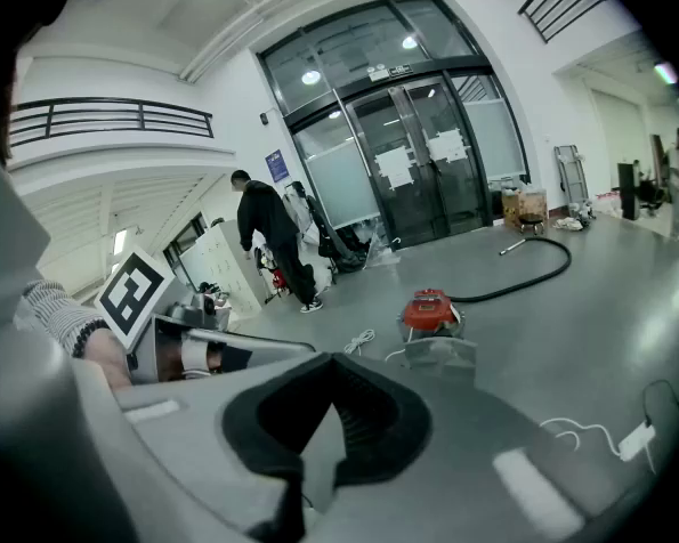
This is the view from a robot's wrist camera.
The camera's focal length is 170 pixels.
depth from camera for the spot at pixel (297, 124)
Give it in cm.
It's about 223.8 centimeters away.
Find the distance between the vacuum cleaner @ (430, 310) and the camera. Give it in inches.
The vacuum cleaner @ (430, 310) sits about 26.9 inches away.
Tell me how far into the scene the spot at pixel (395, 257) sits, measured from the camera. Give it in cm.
Depth: 243.1 centimeters.
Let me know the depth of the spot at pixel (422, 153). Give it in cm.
Around 211.0 centimeters.
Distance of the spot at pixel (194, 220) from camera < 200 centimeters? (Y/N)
N.
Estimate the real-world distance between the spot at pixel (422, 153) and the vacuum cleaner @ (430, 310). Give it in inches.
Straight line: 99.3 inches.
